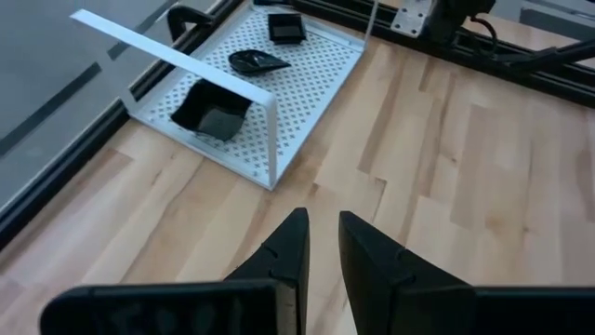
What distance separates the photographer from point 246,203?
0.368 m

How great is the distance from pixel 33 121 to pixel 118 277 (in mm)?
1600

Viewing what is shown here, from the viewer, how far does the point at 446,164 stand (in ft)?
1.359

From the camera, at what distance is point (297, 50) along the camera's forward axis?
505mm

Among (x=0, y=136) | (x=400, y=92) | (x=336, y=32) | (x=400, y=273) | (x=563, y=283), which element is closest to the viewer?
(x=400, y=273)

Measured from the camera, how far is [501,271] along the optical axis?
0.345 meters

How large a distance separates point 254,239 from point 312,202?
0.275 feet

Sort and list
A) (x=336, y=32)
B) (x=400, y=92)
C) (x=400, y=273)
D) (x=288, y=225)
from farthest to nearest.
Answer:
(x=336, y=32) > (x=400, y=92) > (x=288, y=225) > (x=400, y=273)

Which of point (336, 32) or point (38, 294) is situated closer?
point (38, 294)

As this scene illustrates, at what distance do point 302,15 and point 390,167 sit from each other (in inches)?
13.41

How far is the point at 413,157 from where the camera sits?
416 millimetres

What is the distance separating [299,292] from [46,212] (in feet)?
1.339

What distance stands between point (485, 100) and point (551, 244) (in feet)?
0.762

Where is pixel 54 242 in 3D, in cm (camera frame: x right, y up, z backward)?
(-27.3, -8.0, -33.1)

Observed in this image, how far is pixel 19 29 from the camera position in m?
1.749

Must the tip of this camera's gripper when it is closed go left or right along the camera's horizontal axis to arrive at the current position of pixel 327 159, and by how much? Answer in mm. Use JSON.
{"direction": "right", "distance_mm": 27}

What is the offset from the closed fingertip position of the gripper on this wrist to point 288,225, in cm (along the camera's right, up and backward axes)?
(-1.4, 0.2, 1.9)

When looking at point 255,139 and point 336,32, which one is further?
point 336,32

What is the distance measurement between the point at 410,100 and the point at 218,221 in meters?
0.338

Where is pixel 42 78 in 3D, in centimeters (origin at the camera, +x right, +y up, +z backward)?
(-136.4, 48.4, -157.5)

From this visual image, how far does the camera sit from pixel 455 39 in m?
0.517

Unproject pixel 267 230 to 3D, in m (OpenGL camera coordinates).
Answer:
(-0.038, -0.070, -0.353)

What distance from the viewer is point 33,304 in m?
0.300

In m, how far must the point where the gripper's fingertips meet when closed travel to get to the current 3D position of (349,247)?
0.020

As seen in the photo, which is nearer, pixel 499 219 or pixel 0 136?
pixel 499 219

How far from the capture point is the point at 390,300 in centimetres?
6.3

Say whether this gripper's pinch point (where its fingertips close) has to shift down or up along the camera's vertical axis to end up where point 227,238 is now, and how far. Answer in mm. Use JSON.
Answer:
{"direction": "down", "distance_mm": 59}
